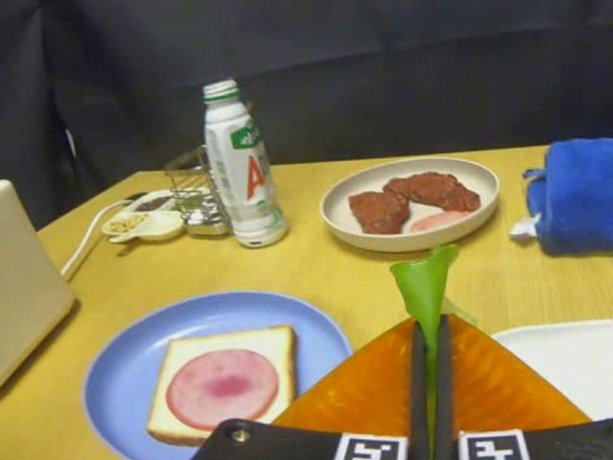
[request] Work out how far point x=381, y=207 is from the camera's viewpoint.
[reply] 0.488 meters
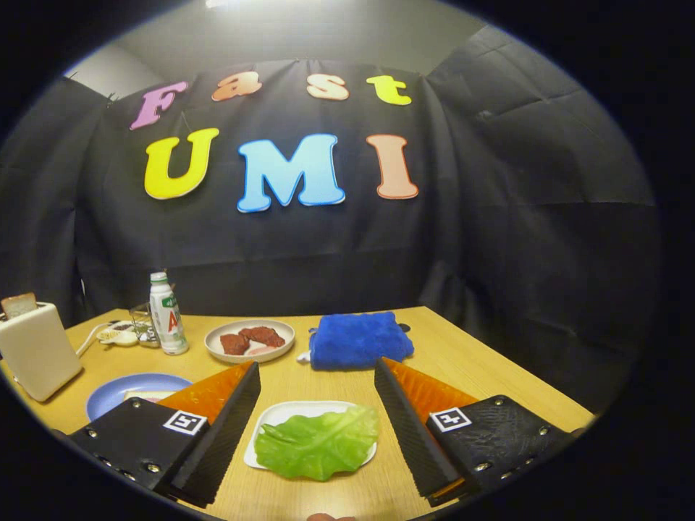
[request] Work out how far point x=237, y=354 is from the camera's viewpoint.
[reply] 0.416 meters
